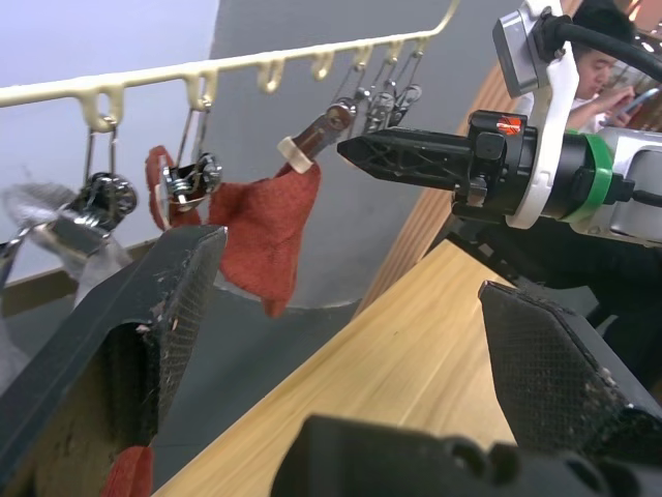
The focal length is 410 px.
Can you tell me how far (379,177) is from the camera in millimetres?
244

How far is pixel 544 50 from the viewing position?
18.8cm

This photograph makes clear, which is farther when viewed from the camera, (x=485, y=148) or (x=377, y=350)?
(x=377, y=350)

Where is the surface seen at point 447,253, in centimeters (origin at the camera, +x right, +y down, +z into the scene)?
(18.5, 0.8, 64.7)

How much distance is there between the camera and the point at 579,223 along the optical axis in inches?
9.22

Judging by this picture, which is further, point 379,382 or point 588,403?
point 379,382

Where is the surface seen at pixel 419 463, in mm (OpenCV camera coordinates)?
(12, 28, 53)

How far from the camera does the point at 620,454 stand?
6.4 centimetres

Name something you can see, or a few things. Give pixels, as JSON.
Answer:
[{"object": "person", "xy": [609, 63]}]

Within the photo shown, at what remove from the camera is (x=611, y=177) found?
213mm

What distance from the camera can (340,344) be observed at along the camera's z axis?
471 millimetres

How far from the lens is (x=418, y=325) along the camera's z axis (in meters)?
0.51

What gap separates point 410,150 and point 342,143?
0.04 metres

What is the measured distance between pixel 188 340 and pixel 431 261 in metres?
0.58

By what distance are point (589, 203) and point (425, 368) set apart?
27.8 cm

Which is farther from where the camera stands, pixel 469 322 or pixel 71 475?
pixel 469 322

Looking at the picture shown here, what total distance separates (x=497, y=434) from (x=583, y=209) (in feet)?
0.86

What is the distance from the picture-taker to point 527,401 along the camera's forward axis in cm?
8.4
